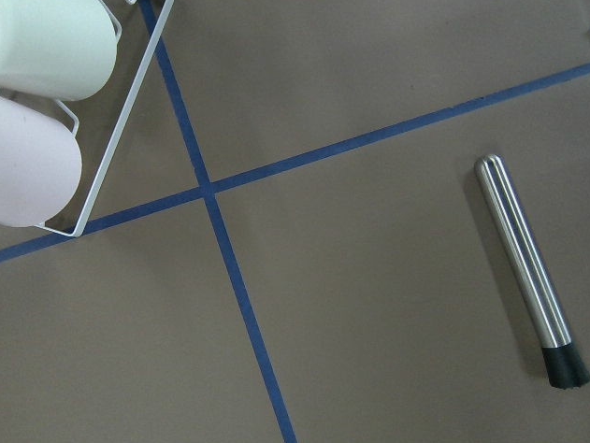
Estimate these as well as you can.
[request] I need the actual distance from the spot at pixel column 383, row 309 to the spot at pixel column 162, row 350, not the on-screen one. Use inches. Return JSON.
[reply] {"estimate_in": 7}
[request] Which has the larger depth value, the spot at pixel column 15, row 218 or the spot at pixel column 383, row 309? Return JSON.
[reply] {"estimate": "spot at pixel column 383, row 309"}
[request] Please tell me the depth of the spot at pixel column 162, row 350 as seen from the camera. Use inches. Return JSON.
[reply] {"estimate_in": 14}
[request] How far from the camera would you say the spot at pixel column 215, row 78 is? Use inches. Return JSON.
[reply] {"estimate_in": 15}
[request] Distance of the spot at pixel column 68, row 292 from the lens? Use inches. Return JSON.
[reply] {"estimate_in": 14}
